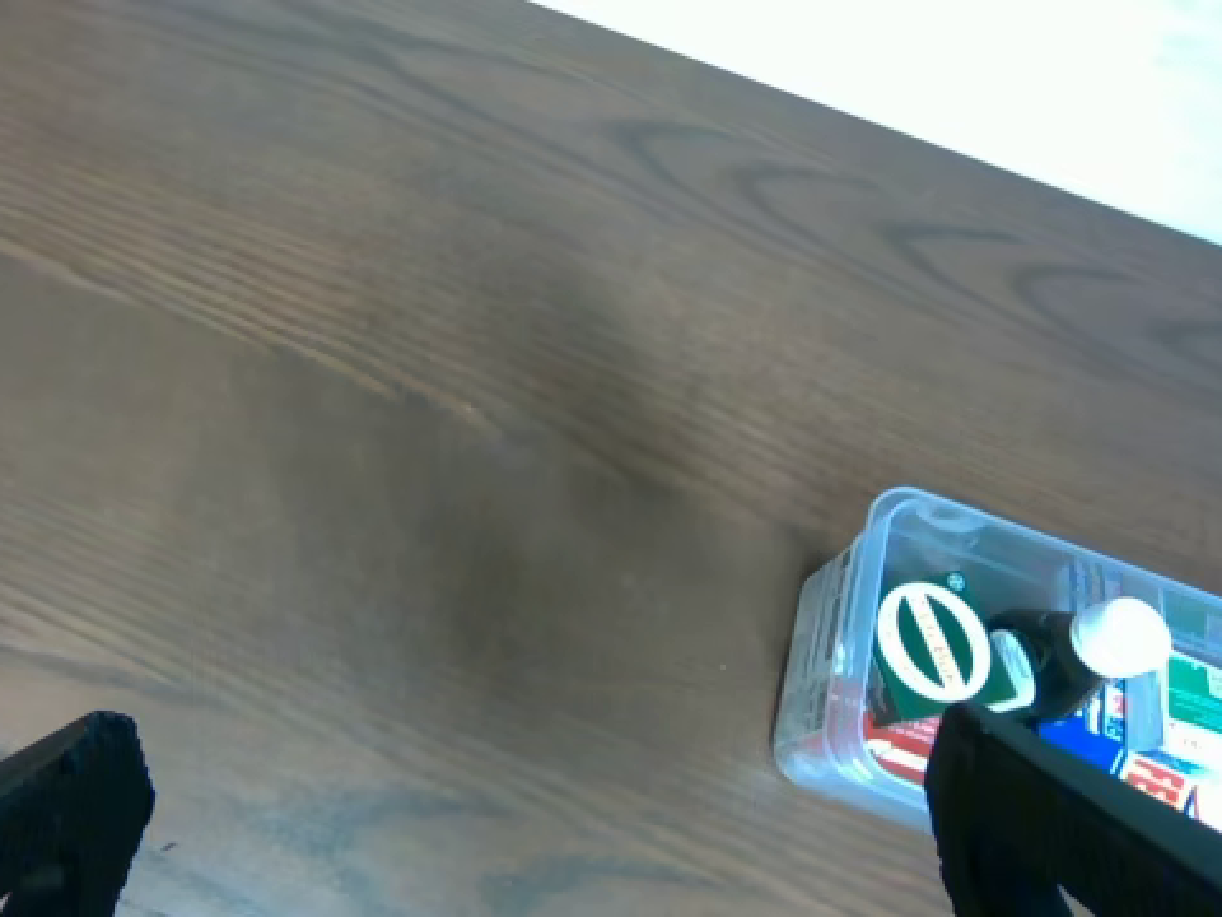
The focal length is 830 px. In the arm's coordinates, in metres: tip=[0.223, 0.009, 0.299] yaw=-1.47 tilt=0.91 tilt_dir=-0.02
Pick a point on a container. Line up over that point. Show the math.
Container: at (818, 673)
Spot straight below the gripper: (405, 824)
Offset right in the image ~ 0.179 m
Offset up in the image ~ 0.063 m
Image right, in the arm's axes = (cos(yaw), sin(yaw)) = (cos(-1.47), sin(-1.47)) = (0.101, -0.995)
Image up, in the arm's axes = (-sin(yaw), cos(yaw)) = (0.995, 0.101)
Move = offset right * image right + offset up * image up = 0.179 * (0.101, -0.995) + 0.063 * (0.995, 0.101) = (0.081, -0.172) m
New position = tip + move = (0.223, 0.009) + (0.081, -0.172) = (0.304, -0.163) m
Length of the move = sqrt(0.081**2 + (-0.172)**2) = 0.190 m
Lined up before moving (within 0.02 m)? 0.190 >= 0.02, so no
